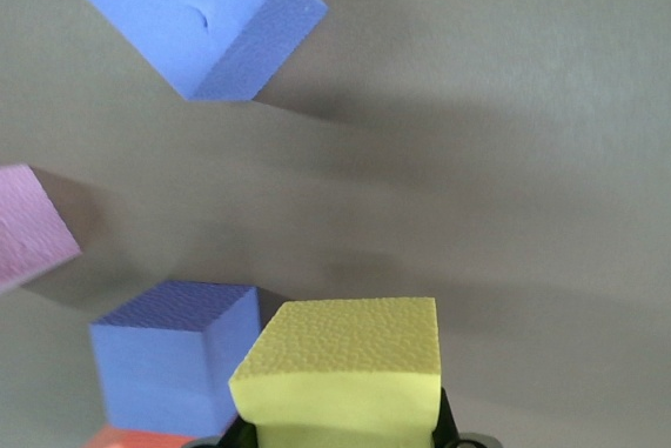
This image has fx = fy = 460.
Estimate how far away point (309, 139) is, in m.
0.23
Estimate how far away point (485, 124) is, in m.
0.21
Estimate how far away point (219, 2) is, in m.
0.17
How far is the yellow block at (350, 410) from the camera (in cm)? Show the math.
Physical size ≈ 5.5 cm
Opposite edges: (239, 410), (437, 410)
Size in the image = 437 − 239 = 198 px
Depth = focal length × physical size / size in the image = 460 × 5.5 / 198 = 12.8 cm
